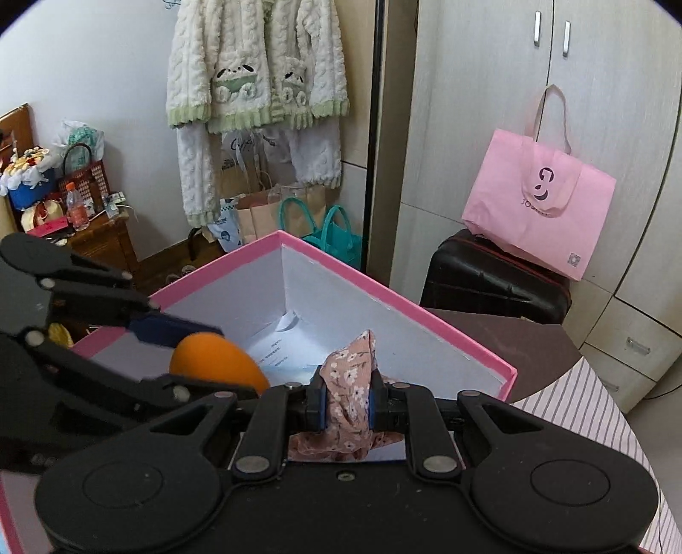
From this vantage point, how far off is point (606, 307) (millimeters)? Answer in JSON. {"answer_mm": 661}
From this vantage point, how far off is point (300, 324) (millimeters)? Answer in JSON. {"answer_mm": 301}
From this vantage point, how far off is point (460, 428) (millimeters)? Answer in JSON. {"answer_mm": 80}
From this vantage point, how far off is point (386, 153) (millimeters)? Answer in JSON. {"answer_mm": 1018}
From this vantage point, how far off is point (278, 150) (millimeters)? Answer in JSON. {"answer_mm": 1195}
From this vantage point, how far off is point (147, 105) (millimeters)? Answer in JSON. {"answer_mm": 962}
